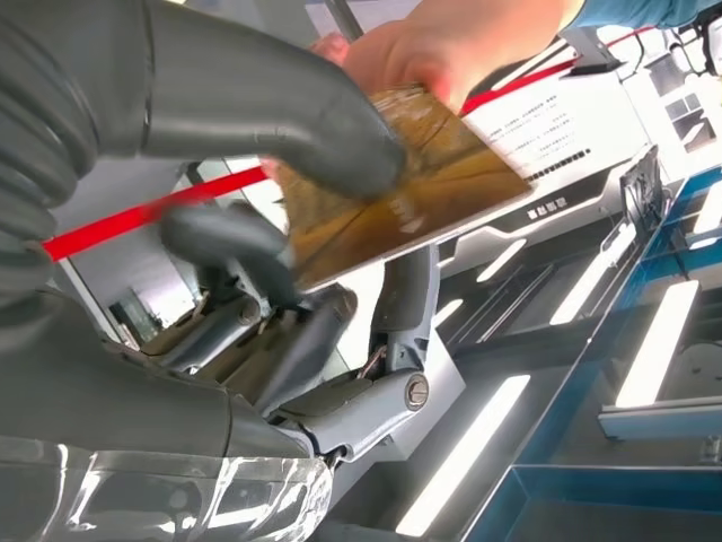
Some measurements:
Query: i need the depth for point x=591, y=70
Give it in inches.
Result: 106.2 inches.
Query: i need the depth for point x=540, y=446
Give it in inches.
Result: 89.1 inches.
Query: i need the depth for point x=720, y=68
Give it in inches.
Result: 116.7 inches.
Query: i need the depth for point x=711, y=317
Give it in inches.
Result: 98.7 inches.
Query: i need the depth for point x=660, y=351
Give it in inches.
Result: 90.8 inches.
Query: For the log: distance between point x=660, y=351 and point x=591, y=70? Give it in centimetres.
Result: 158.9 centimetres.
